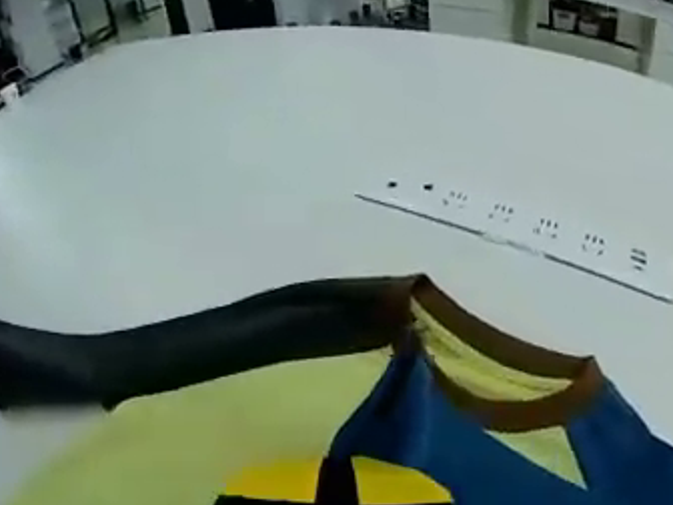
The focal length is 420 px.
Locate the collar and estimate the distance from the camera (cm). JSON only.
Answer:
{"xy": [511, 359], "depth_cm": 23.0}

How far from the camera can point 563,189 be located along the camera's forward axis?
36.3 centimetres

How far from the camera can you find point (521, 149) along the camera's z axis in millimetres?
423

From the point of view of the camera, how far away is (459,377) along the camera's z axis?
229mm

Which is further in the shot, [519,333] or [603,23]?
[603,23]

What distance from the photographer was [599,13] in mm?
3021

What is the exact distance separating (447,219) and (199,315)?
213mm

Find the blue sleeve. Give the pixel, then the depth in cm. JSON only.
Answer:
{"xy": [567, 487], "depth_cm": 17.1}

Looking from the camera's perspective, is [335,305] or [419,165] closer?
[335,305]

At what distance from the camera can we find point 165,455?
21.0cm

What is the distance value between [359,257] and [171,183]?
0.831 ft

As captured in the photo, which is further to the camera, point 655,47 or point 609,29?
point 609,29

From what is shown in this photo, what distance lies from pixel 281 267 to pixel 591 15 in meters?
4.39

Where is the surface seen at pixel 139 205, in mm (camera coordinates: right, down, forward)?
(-216, -52, 426)

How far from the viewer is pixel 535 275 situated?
290mm

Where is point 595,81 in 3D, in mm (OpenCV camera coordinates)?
(437, -288, 573)

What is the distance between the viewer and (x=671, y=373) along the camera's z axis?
20.9 cm

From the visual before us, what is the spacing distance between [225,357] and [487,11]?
2.03m

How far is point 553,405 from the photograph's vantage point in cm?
20.7
